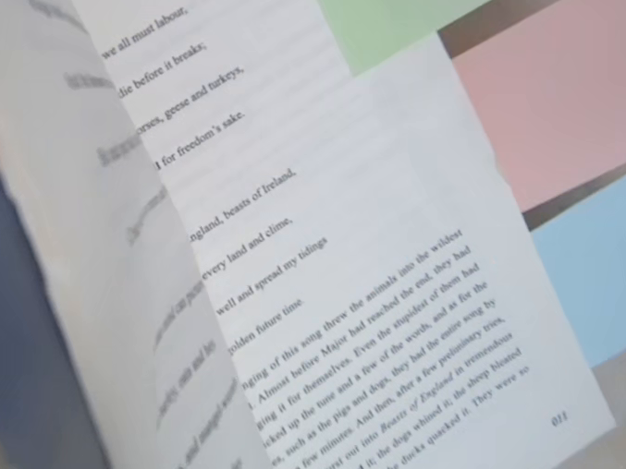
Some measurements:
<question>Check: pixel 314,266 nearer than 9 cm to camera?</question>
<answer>nope</answer>
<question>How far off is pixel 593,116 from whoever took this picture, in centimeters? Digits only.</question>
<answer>24.1</answer>
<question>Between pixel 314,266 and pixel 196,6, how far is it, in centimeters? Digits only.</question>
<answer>8.1</answer>
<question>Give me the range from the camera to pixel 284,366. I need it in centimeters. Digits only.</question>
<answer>19.7</answer>
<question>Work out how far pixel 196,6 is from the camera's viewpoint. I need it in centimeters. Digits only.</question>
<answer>17.2</answer>
